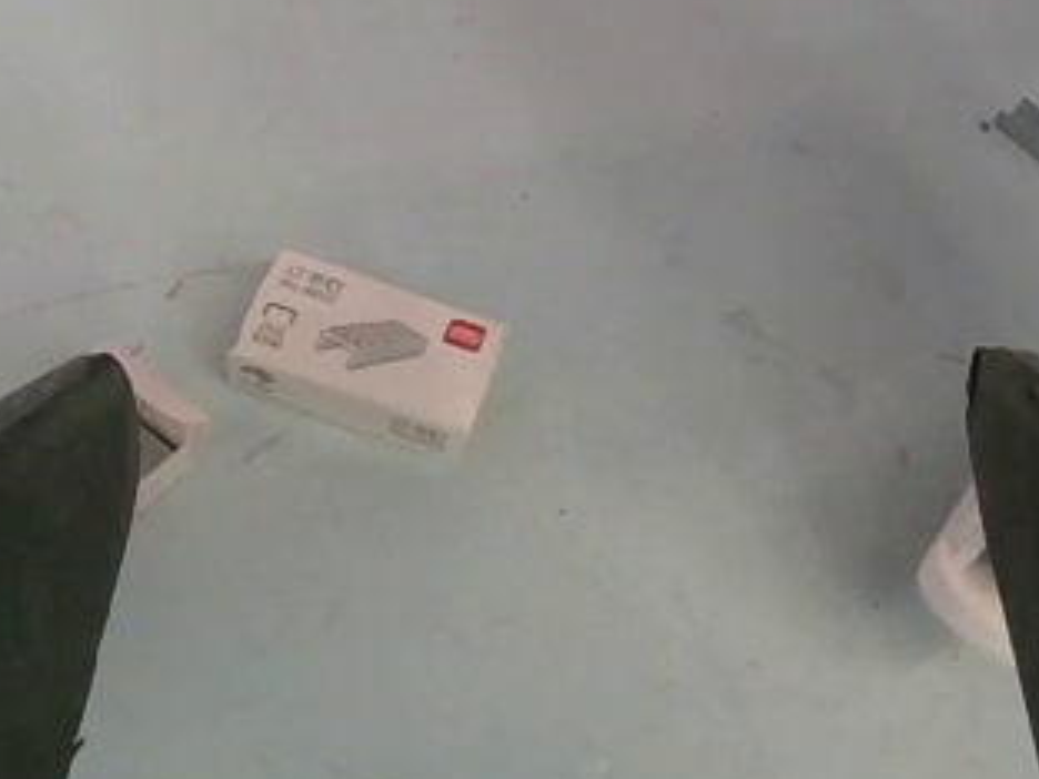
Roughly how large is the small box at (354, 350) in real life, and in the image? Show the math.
Actual size ≈ 5.4 cm
Edges: (248, 313), (483, 396)
Apparent size = √((483 - 248)² + (396 - 313)²) = 249 px
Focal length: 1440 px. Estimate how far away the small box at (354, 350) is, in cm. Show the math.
Depth = focal length × actual size / apparent size = 1440 × 5.4 / 249 = 31.2 cm
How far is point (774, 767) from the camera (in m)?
0.28
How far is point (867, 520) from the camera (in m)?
0.33
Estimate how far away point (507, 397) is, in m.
0.33
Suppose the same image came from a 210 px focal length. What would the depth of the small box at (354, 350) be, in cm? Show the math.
Depth = focal length × actual size / apparent size = 210 × 5.4 / 249 = 4.6 cm
